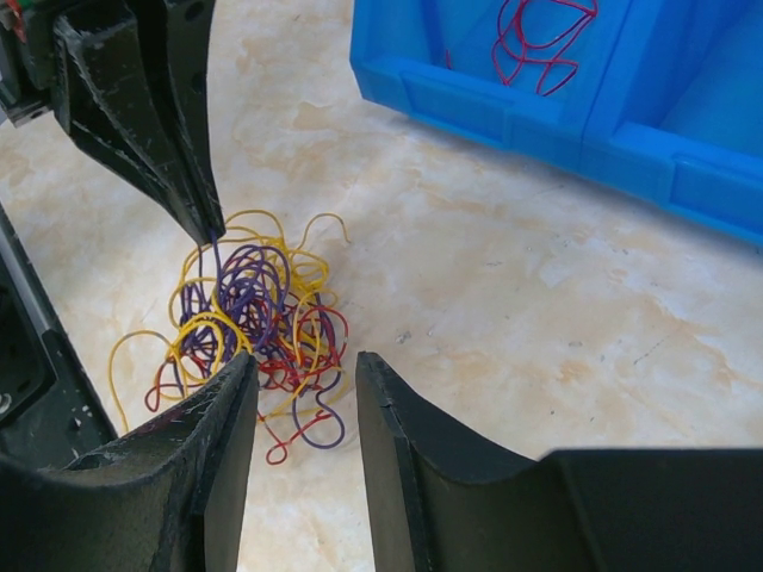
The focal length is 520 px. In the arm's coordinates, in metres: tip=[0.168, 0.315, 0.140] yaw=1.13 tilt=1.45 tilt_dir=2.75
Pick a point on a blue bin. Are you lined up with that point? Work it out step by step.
Blue bin: at (684, 119)
Spot straight below the gripper: (397, 467)
Error right in the image ≈ 0.180 m
Error up in the image ≈ 0.171 m
Image right, in the arm's axes = (cos(yaw), sin(yaw)) = (cos(1.13), sin(1.13)) = (0.427, 0.904)
Image up, in the arm's axes = (-sin(yaw), cos(yaw)) = (-0.904, 0.427)
Move = error right × image right + error up × image up = 0.180 × (0.427, 0.904) + 0.171 × (-0.904, 0.427) = (-0.078, 0.236) m
Target = tip + move = (0.168, 0.315) + (-0.078, 0.236) = (0.090, 0.551) m
Length of the move = √((-0.078)² + 0.236²) = 0.249 m
Lined up (within 0.02 m)? 0.249 ≥ 0.02, so no
